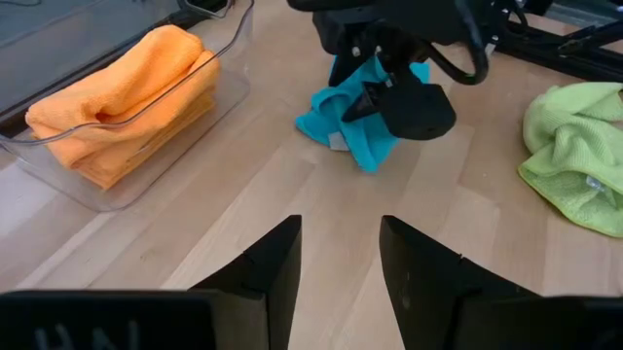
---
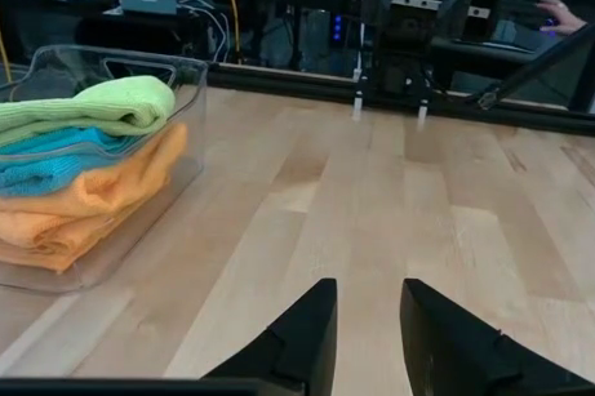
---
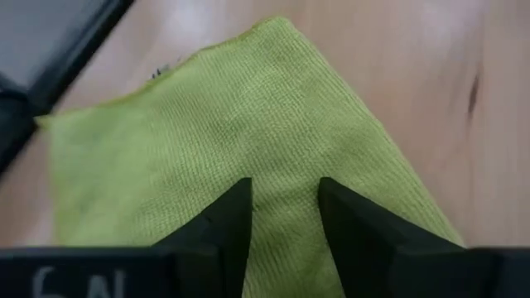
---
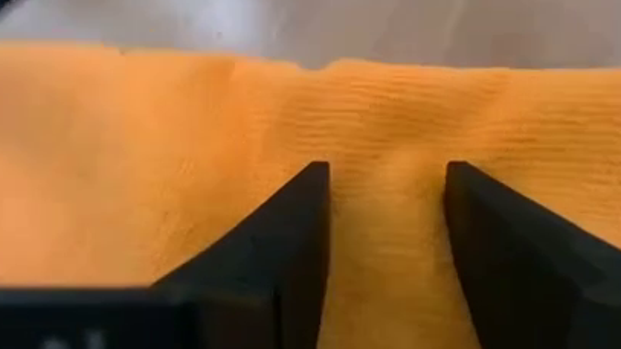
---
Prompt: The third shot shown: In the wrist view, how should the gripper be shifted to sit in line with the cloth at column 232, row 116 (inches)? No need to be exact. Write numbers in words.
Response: one inch to the left and one inch up

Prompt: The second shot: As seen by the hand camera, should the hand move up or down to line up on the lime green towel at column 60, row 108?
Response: up

